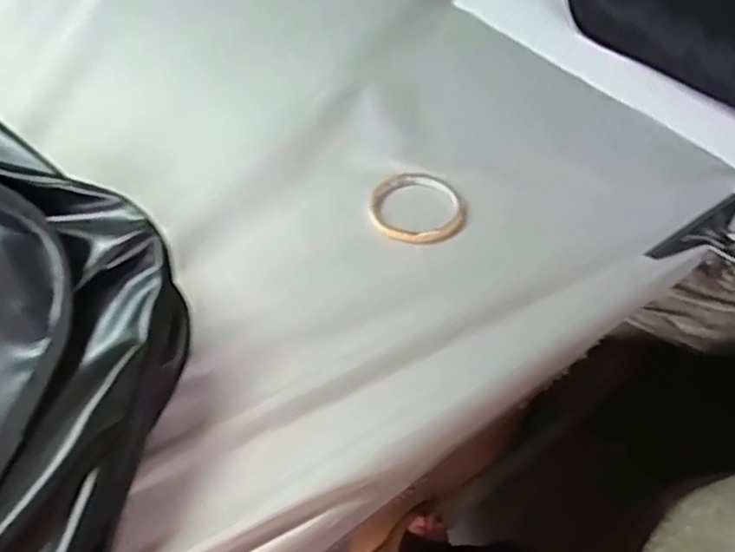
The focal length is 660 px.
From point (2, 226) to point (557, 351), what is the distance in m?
0.630

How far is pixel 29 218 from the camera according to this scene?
1.388 ft

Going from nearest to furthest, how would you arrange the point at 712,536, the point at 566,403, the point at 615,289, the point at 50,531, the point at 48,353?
the point at 50,531, the point at 48,353, the point at 712,536, the point at 615,289, the point at 566,403

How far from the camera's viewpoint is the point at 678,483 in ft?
3.573

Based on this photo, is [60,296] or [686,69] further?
[686,69]

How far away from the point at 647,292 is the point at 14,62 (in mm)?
754

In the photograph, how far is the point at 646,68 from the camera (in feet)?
2.478

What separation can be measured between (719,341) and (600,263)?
319mm

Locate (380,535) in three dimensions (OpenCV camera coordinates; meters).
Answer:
(0.019, 0.374, 0.961)

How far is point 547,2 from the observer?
0.852 metres

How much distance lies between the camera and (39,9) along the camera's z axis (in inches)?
31.86

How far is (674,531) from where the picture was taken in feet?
2.066

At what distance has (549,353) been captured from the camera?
2.732 feet

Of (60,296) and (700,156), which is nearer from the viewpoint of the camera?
(60,296)

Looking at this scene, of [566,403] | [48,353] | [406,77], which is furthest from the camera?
[566,403]

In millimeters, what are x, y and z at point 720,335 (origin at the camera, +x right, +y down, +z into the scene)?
(481, 81, 904)

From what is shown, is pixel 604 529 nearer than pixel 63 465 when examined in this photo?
No

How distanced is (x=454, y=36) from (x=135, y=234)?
54.7 cm

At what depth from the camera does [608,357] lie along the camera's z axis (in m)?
1.024

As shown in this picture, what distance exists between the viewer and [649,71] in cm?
75.1

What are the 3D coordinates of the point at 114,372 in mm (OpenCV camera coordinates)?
(-151, 58, 396)

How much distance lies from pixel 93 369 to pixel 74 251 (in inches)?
3.27

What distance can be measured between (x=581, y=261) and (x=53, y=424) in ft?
1.821
